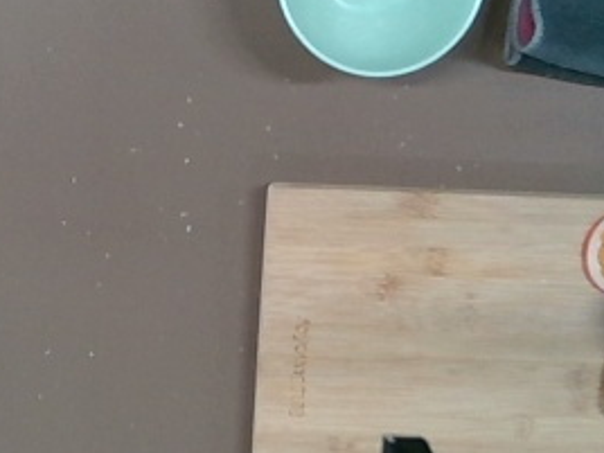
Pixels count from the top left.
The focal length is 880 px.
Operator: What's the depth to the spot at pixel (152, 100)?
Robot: Looks like 54.9 cm.
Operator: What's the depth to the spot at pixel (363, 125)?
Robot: Looks like 56.9 cm.
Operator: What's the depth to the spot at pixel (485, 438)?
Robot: Looks like 61.8 cm.
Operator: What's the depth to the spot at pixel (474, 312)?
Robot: Looks like 59.4 cm.
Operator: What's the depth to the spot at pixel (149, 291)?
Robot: Looks like 58.1 cm.
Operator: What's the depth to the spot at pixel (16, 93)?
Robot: Looks like 53.7 cm.
